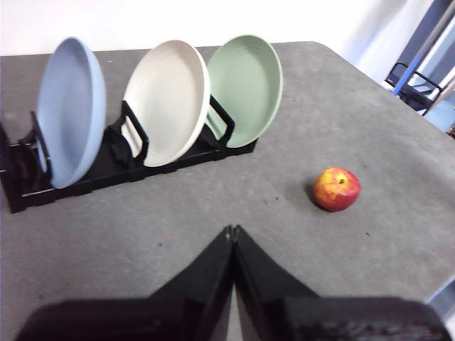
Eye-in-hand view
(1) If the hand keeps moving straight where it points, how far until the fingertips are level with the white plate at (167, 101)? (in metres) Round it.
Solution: 0.43 metres
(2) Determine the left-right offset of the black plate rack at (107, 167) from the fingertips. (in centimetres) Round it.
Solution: left 20 centimetres
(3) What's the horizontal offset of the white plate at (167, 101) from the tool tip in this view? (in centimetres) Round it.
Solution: left 11 centimetres
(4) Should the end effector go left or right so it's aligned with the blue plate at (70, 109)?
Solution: left
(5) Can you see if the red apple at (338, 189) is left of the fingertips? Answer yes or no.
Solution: no
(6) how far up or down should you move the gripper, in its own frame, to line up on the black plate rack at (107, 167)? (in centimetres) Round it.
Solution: down 10 centimetres
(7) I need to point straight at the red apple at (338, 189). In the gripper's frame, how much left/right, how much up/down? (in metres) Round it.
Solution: right 0.17 metres and down 0.14 metres
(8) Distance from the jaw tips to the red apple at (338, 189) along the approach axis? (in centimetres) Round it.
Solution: 37 centimetres
